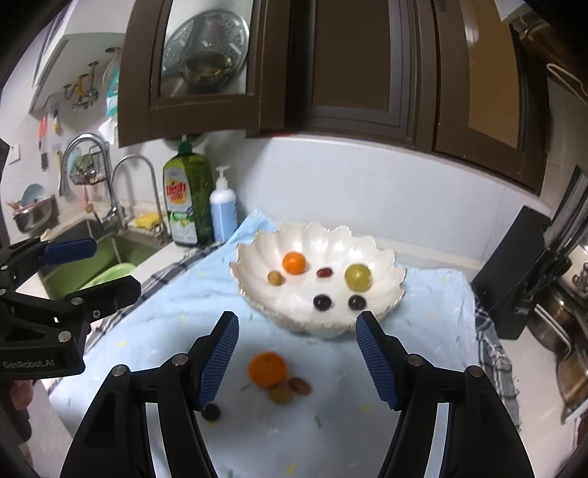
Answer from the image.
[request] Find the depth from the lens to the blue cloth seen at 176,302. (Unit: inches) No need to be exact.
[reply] 13 inches
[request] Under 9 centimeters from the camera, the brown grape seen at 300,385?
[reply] no
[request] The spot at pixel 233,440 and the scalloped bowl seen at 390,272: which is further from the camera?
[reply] the scalloped bowl seen at 390,272
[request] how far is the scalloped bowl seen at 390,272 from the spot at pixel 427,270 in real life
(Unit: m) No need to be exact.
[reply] 0.14 meters
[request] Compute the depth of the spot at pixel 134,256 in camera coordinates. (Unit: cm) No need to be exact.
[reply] 61 centimeters
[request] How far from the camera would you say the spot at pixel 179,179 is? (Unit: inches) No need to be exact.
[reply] 16 inches
